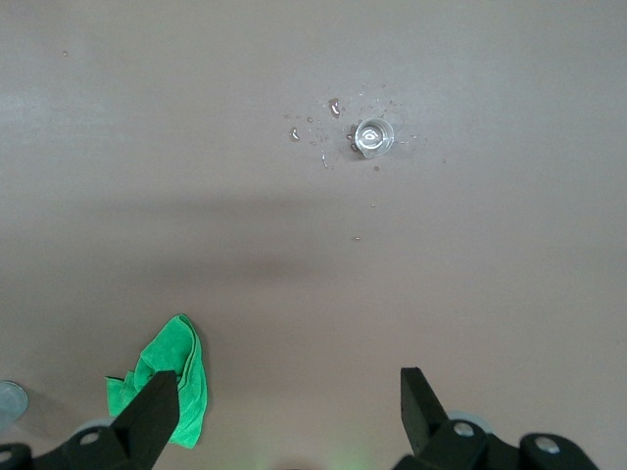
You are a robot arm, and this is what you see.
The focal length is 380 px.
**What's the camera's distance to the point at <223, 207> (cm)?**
~58.4 cm.

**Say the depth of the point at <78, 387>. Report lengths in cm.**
~66.1 cm.

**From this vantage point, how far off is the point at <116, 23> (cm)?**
~52.9 cm.

